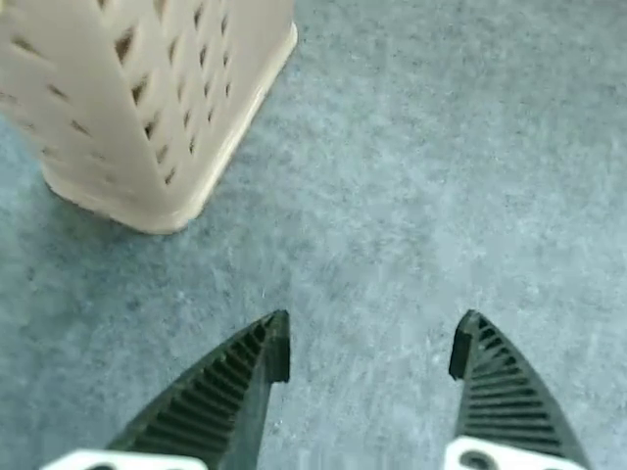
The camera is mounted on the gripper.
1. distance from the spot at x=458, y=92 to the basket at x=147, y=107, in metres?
0.178 m
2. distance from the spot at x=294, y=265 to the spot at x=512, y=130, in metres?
0.145 m
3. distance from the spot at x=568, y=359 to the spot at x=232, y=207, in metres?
0.163 m
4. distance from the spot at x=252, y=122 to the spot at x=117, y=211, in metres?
0.079 m
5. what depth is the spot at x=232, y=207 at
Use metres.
0.203 m
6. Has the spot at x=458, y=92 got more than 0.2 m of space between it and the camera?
Yes
